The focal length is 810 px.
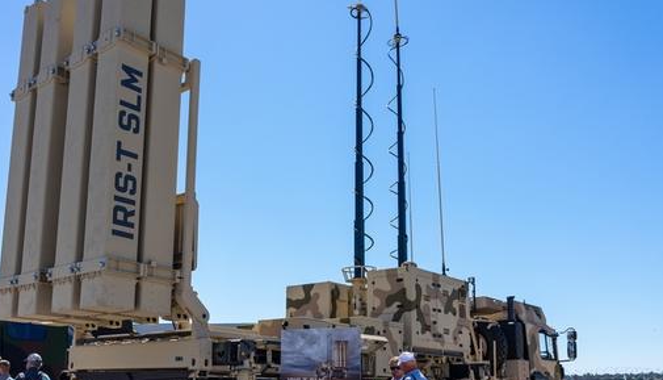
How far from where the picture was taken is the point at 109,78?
24.9 feet

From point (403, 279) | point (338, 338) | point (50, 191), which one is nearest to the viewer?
point (338, 338)

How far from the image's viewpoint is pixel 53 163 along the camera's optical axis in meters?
8.15

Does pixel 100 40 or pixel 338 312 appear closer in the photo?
pixel 100 40

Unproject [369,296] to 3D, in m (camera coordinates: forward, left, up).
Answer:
(11.01, -0.52, -1.45)

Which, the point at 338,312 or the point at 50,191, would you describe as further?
the point at 338,312

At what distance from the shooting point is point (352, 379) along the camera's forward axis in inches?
258

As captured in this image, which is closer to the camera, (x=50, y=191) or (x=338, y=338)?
(x=338, y=338)

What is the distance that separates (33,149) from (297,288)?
15.3 feet

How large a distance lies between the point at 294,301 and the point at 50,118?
483 cm

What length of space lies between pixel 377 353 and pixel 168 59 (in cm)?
390

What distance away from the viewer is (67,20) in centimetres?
868

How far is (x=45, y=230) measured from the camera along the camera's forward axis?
26.3ft

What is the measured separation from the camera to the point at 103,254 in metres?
7.15

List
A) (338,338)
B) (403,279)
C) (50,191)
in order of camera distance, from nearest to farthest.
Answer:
(338,338) → (50,191) → (403,279)

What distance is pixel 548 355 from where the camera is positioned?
1401cm

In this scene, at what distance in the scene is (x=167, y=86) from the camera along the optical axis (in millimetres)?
8105

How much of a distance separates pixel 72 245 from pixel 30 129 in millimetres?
1807

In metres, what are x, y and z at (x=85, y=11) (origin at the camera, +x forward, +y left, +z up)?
(8.13, 2.50, 1.82)

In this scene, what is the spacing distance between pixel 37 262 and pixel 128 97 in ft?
6.26

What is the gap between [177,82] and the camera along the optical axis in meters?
8.26

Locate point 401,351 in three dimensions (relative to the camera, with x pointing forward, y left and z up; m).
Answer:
(10.04, -0.86, -2.01)

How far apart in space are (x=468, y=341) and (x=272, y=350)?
189 inches
